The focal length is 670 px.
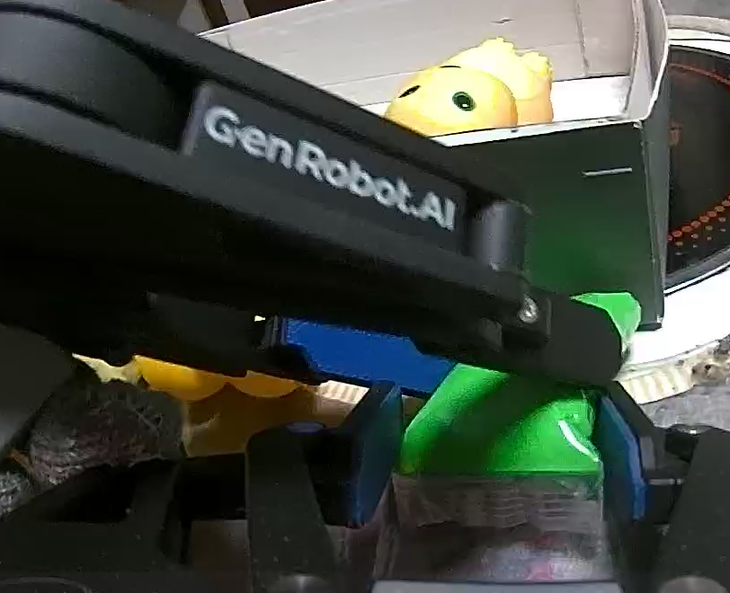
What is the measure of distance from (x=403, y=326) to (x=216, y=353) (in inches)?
2.70

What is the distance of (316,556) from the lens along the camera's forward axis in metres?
0.07

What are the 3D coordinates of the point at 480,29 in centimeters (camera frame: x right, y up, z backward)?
(5.7, 14.0, -32.6)

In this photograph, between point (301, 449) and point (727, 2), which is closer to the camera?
point (301, 449)

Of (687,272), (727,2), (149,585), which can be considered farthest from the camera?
(727,2)

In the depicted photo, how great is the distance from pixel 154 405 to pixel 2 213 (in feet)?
0.17

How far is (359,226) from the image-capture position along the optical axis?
0.259 ft

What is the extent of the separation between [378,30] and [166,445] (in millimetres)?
291

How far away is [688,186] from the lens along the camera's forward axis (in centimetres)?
23.5

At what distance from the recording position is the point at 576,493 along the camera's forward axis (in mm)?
131

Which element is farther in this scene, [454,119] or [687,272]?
[687,272]

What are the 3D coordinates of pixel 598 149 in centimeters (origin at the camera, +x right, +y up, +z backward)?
(5.7, 3.6, -15.6)

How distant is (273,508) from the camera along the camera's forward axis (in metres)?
0.08

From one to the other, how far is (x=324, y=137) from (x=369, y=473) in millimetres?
54

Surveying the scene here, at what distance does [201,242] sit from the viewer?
77 millimetres

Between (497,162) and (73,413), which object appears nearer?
(73,413)

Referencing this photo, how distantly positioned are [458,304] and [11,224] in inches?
2.40

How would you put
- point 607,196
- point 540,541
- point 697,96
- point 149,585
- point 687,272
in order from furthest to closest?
point 697,96
point 687,272
point 607,196
point 540,541
point 149,585

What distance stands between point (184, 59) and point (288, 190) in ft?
0.06

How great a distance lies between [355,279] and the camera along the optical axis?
0.08 m

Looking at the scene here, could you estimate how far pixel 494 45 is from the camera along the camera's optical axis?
0.23 m

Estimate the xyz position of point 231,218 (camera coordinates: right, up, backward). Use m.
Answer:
(-0.014, 0.008, -0.070)

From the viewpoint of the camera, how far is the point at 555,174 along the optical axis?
0.16 m
